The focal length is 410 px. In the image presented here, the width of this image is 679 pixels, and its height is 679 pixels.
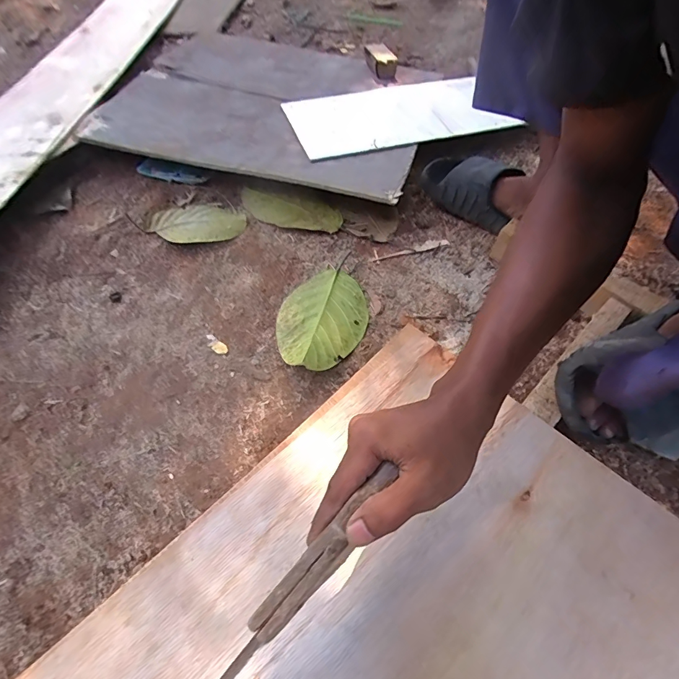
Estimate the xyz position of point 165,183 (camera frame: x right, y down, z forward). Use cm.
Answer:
(-31.7, -28.4, 74.8)

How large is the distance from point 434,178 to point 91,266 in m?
0.564

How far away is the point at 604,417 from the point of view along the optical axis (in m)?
0.437

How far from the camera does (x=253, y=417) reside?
1.635 ft

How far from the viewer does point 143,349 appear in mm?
552

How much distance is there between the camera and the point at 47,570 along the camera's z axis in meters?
0.409

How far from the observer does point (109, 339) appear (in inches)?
22.14

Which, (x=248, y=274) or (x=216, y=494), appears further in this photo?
(x=248, y=274)

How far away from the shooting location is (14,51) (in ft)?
3.294

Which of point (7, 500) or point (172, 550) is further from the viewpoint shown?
point (7, 500)

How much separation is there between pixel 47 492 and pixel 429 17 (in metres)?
1.377

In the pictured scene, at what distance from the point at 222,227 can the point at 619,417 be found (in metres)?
0.608

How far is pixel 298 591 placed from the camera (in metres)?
0.247

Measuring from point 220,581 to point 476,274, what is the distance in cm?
51.5

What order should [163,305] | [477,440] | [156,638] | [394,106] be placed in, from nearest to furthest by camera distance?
[477,440] → [156,638] → [163,305] → [394,106]

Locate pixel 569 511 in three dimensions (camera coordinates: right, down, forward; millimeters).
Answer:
(214, 161, 383)

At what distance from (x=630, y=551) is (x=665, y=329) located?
23.7 centimetres

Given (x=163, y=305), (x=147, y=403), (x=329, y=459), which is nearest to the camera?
(x=329, y=459)

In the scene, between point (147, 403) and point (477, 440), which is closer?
point (477, 440)

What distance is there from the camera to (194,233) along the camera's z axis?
646 mm

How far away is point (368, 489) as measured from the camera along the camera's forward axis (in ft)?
0.872

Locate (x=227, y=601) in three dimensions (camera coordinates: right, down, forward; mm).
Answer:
(-90, 212, 331)

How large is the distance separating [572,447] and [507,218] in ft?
1.203
